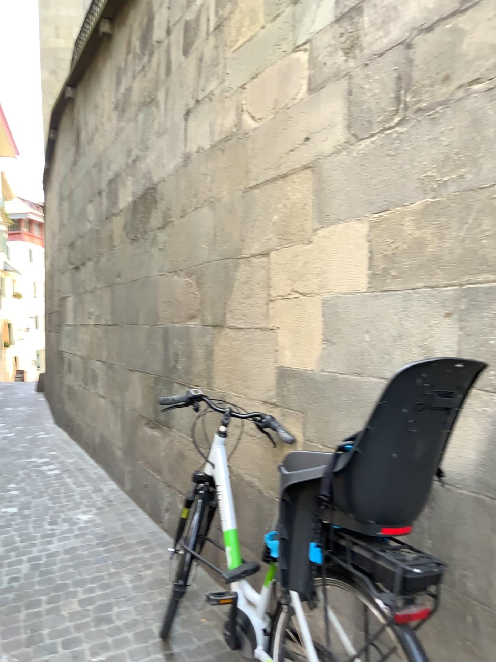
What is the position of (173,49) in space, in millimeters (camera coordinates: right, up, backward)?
(-498, 1834, -3592)

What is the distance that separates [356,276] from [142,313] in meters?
2.42

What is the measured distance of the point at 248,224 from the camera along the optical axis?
2.68m

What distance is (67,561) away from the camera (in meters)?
3.21

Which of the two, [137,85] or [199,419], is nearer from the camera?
[199,419]

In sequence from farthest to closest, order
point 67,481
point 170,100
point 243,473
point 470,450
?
point 67,481 > point 170,100 > point 243,473 > point 470,450

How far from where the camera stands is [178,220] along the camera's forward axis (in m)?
3.50

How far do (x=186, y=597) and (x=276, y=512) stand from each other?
2.42ft

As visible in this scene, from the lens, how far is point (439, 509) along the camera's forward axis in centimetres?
164

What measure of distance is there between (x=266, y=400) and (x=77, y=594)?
146 centimetres

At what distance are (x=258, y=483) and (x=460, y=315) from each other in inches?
52.8

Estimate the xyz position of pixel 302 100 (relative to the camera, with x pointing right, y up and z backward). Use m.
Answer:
(0.22, 0.95, -2.29)

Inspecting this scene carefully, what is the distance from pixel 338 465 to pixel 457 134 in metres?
1.01

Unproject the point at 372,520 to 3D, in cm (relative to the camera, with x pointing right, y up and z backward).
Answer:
(32, -49, -142)

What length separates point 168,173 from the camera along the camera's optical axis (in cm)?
364

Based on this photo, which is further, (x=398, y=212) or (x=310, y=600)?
(x=398, y=212)

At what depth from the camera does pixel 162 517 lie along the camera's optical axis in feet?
11.4

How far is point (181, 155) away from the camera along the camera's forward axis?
3.44 metres

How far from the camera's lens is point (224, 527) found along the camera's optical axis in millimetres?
2213

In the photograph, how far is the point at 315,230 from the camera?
2203 millimetres

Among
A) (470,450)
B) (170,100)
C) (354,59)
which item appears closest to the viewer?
(470,450)

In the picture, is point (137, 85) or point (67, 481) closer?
point (137, 85)

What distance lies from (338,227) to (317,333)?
0.42 metres
